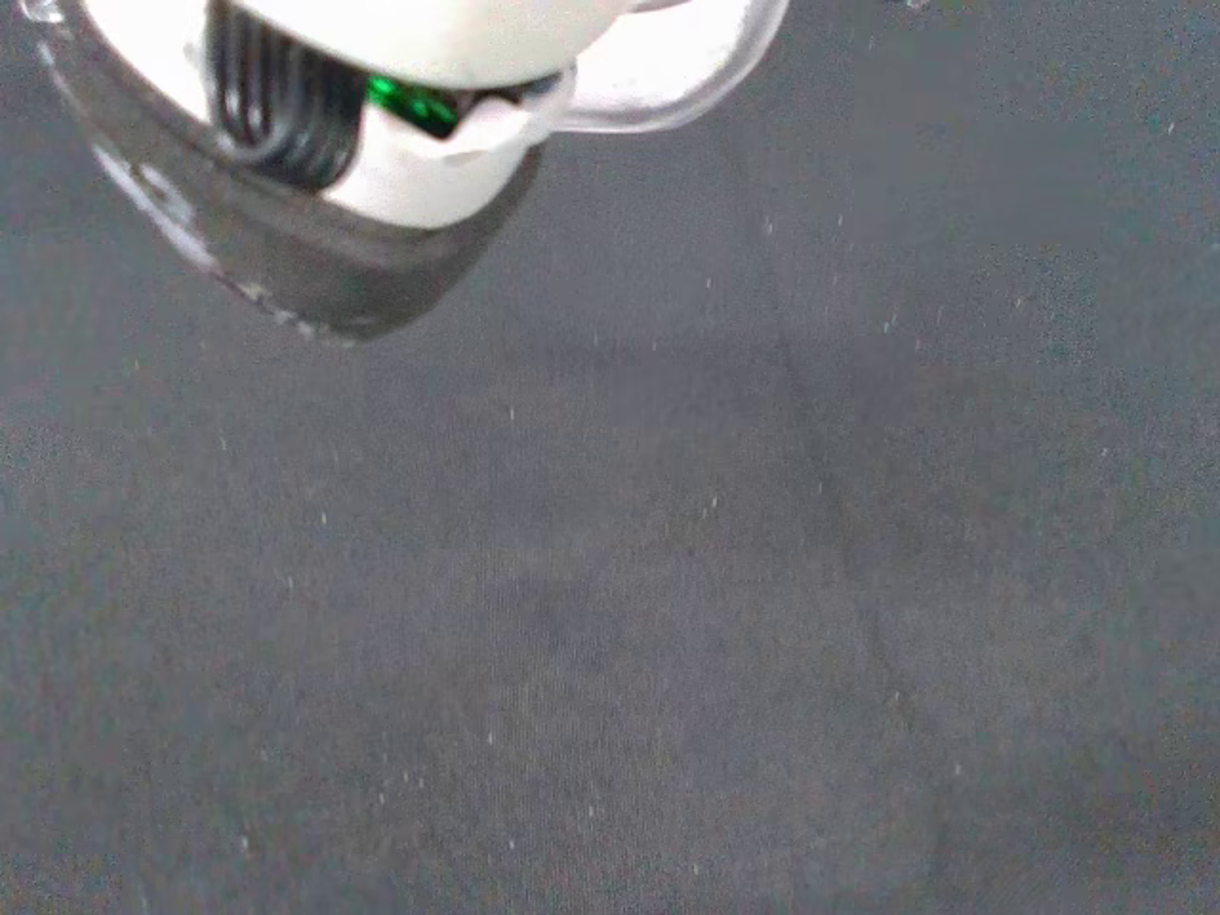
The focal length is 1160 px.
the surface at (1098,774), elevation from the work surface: 0.0 centimeters.
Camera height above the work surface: 19.2 centimeters.
